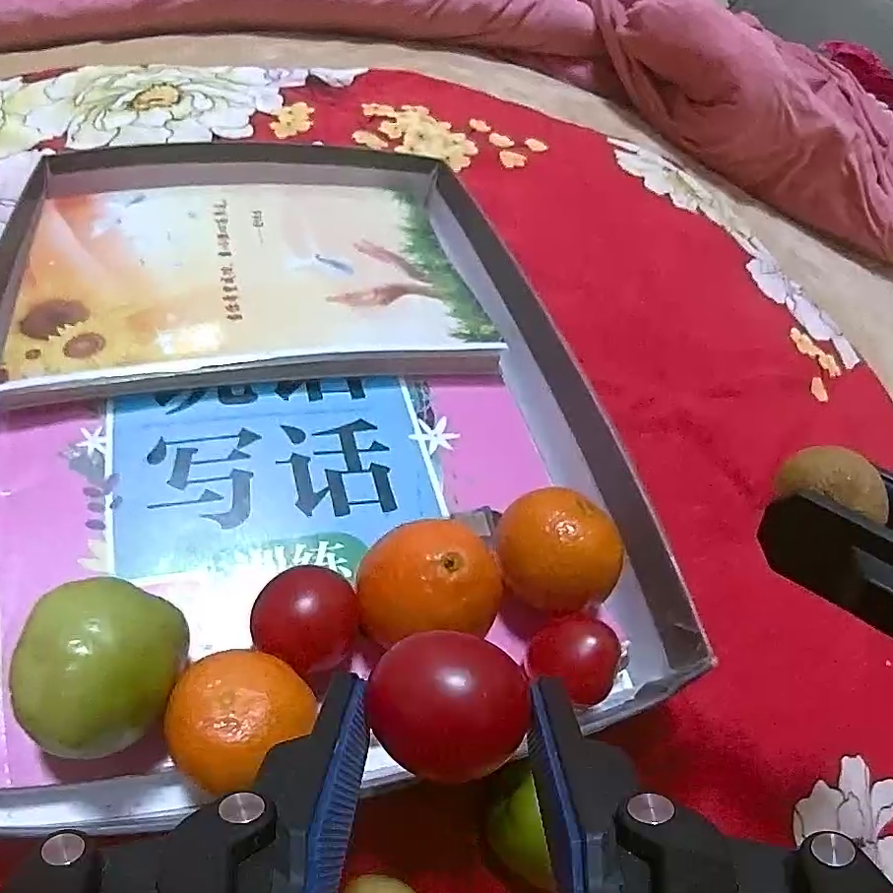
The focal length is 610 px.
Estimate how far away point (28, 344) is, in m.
0.178
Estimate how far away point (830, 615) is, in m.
0.251
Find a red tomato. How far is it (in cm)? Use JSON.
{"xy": [446, 695], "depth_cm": 10.8}
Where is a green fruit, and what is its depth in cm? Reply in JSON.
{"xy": [101, 651], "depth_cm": 12.0}
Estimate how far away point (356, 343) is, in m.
0.225
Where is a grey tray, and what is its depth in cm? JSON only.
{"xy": [665, 651], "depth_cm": 19.6}
